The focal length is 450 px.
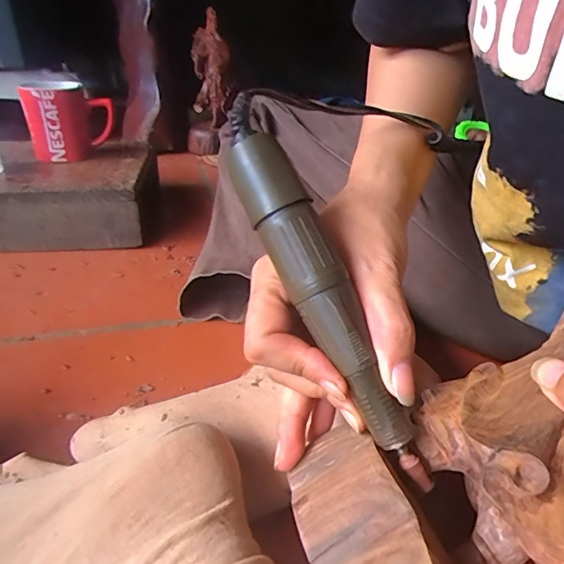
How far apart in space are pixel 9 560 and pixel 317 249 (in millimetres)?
184

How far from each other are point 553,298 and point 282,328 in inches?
6.51

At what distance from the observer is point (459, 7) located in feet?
0.891

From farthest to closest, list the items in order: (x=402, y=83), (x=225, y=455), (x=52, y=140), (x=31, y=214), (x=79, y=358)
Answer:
(x=52, y=140), (x=31, y=214), (x=79, y=358), (x=402, y=83), (x=225, y=455)

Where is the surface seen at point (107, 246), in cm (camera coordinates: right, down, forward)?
(-21.4, -4.3, 56.0)

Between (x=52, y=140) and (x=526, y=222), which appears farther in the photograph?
(x=52, y=140)

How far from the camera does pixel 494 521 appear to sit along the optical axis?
18.1 cm

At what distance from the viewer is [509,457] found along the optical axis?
0.529 ft

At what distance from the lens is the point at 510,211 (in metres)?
0.227

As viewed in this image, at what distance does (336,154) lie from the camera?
17.16 inches

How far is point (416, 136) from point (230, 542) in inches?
9.26

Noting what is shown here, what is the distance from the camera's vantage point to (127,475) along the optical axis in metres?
0.204

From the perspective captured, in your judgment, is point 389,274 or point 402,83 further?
point 402,83

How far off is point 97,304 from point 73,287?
45 millimetres

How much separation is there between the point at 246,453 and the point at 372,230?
137mm

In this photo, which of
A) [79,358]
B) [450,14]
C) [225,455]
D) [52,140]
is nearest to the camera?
[225,455]

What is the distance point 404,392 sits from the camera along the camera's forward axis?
18.5 centimetres

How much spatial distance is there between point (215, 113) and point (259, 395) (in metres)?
0.745

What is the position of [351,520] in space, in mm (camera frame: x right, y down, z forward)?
(26, 89, 168)

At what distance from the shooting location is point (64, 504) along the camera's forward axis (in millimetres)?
202

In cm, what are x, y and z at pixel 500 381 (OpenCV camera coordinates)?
(9.6, 4.4, 19.8)

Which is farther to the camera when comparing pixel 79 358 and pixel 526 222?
pixel 79 358

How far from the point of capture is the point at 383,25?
11.28 inches
